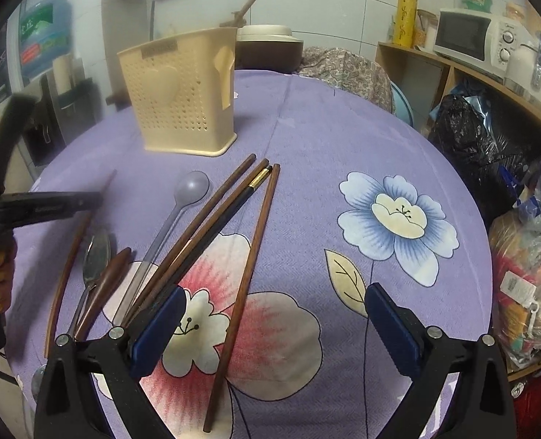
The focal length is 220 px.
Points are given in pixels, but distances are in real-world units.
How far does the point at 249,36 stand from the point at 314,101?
418 millimetres

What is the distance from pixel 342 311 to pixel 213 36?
261 millimetres

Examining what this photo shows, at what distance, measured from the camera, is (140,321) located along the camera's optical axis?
72 mm

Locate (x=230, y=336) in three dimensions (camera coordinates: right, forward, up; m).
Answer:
(-0.026, 0.128, -0.074)

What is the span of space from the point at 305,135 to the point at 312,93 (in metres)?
0.211

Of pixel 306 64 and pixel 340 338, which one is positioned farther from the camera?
pixel 306 64

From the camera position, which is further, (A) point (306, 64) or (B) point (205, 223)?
(A) point (306, 64)

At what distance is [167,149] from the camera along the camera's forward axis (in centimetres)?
27.3

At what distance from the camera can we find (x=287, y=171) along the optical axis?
0.242m

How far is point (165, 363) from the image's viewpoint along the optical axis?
0.111 meters

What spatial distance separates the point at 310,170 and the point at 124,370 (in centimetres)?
23.9

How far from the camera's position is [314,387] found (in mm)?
105

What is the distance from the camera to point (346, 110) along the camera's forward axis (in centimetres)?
37.8

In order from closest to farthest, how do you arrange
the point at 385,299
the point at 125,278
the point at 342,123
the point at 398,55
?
the point at 385,299 → the point at 125,278 → the point at 342,123 → the point at 398,55

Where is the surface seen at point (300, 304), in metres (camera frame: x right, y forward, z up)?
(0.020, 0.144, -0.058)

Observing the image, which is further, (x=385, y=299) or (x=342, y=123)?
(x=342, y=123)

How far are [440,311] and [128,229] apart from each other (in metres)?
0.285

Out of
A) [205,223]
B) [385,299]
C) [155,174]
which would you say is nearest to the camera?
[385,299]

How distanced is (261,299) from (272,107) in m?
0.342

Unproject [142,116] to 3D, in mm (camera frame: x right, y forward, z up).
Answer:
(-170, 240, 137)

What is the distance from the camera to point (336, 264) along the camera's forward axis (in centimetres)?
16.5

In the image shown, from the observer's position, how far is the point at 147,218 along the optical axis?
7.64 inches

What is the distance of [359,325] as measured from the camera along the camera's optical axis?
0.430ft
